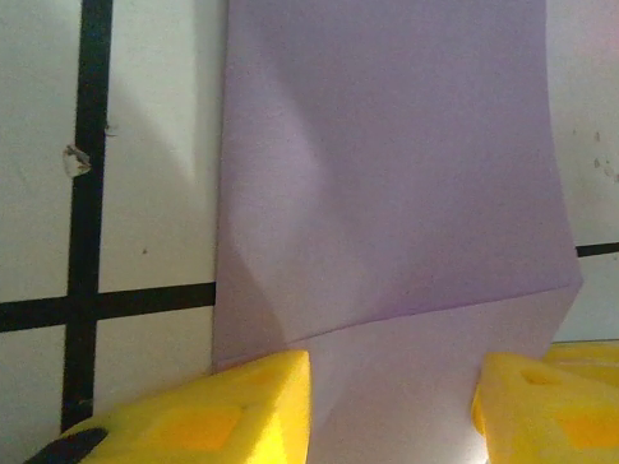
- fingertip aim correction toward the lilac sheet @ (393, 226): 0.0 centimeters to the left, 1.4 centimeters up
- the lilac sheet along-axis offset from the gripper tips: 3.0 centimeters
